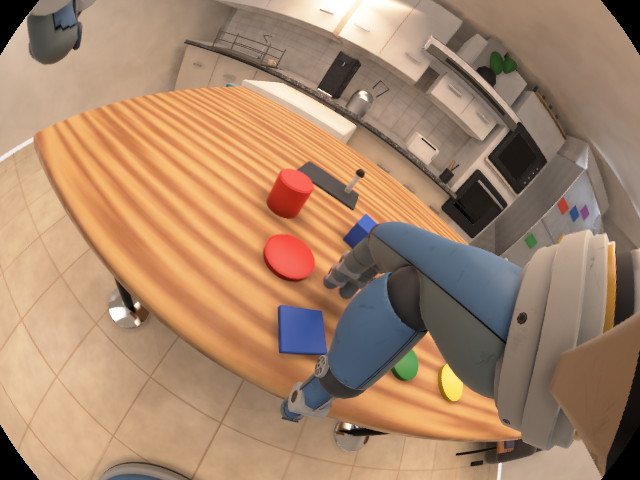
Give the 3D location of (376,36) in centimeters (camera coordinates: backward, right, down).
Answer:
(-154.6, 57.7, -207.8)

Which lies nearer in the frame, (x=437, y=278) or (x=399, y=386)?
(x=437, y=278)

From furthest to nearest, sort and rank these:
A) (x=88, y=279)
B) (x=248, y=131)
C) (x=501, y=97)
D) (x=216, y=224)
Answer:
1. (x=501, y=97)
2. (x=88, y=279)
3. (x=248, y=131)
4. (x=216, y=224)

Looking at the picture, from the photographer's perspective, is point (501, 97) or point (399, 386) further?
point (501, 97)

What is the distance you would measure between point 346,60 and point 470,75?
1236 millimetres

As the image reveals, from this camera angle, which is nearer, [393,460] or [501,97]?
[393,460]

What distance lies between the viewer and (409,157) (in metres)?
2.052

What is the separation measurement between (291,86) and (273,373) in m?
2.562

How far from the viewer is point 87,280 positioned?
0.729m

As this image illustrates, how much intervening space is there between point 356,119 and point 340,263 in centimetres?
216.0

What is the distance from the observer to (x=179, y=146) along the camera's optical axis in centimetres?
38.7

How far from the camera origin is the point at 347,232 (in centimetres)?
48.7

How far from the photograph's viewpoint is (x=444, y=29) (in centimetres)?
126.3

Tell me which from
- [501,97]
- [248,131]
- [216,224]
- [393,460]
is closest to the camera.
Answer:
[216,224]

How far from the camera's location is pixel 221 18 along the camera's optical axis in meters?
2.013

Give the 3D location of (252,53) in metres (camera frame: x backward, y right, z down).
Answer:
(-2.353, -0.990, -2.736)

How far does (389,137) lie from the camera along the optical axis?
6.699 feet

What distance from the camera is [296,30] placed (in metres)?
2.045

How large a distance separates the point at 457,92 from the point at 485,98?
0.305 metres

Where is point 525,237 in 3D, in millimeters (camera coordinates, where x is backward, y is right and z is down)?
(-1632, 2158, -26)

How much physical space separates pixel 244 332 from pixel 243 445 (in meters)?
1.016

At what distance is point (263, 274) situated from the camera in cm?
30.9
